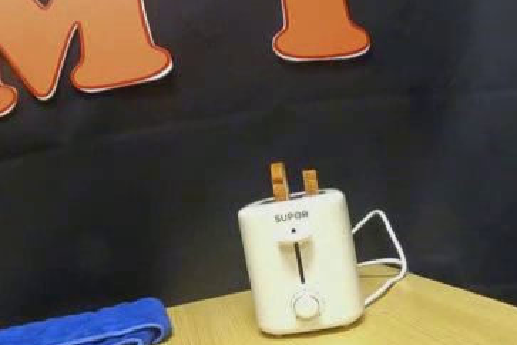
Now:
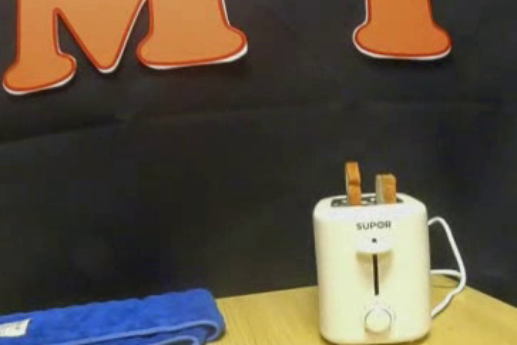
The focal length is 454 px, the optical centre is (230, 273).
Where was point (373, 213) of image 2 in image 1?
[293, 205]
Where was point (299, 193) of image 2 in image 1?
[237, 199]
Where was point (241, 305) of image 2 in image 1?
[191, 310]
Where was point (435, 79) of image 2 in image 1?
[358, 76]
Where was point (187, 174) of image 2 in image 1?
[127, 190]
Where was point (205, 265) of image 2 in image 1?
[157, 278]
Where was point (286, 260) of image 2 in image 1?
[232, 265]
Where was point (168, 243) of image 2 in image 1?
[116, 256]
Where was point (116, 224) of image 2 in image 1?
[65, 242]
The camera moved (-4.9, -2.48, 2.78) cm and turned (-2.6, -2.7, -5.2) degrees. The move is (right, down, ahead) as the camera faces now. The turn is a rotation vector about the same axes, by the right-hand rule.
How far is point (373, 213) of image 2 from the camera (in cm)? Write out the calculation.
Same point in image 1: (293, 205)
Lens distortion: too large to triangulate
Estimated depth ≈ 44.7 cm
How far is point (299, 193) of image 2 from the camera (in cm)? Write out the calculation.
Same point in image 1: (237, 199)
Lens distortion: too large to triangulate
Estimated depth ≈ 67.1 cm
